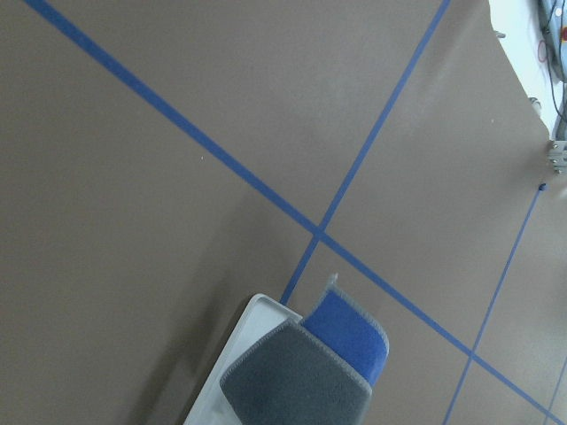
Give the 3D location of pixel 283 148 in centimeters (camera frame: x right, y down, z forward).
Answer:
(0.0, -6.6, 40.9)

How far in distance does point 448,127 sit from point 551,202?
361mm

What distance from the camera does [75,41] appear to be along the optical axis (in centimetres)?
29.5

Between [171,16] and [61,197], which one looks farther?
[171,16]

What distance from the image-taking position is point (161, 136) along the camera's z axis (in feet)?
1.112

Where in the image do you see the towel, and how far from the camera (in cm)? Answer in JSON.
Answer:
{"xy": [298, 384], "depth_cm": 31.2}

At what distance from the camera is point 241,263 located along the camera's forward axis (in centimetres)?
39.8

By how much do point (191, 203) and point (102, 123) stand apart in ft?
0.313

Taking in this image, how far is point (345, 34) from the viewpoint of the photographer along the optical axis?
1.430ft

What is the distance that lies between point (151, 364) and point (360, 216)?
272 millimetres

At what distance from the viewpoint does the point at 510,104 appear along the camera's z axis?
0.644 m

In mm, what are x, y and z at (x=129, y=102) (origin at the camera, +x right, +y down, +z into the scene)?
(-120, -88, 322)

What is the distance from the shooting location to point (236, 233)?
0.390 meters

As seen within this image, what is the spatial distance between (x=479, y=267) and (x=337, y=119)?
0.375 meters

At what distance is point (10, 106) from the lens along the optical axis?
0.278 m

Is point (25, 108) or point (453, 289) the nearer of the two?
point (25, 108)

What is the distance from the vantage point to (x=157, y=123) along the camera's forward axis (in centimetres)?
33.6

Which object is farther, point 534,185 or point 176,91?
point 534,185
